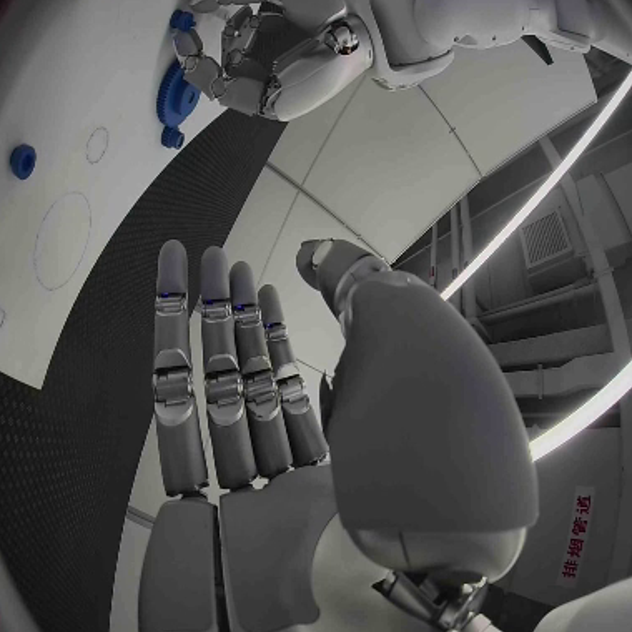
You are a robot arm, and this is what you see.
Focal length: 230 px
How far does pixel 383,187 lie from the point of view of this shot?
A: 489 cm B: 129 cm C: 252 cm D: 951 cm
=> B: 129 cm
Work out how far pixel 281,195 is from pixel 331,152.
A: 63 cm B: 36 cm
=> B: 36 cm
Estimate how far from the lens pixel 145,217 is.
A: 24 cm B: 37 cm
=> A: 24 cm
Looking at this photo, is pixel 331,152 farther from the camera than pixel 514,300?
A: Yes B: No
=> B: No
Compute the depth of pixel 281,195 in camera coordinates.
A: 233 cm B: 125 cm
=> B: 125 cm
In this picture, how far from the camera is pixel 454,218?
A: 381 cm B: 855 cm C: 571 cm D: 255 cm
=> D: 255 cm
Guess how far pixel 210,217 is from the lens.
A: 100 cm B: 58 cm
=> B: 58 cm
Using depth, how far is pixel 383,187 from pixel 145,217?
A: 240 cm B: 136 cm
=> B: 136 cm
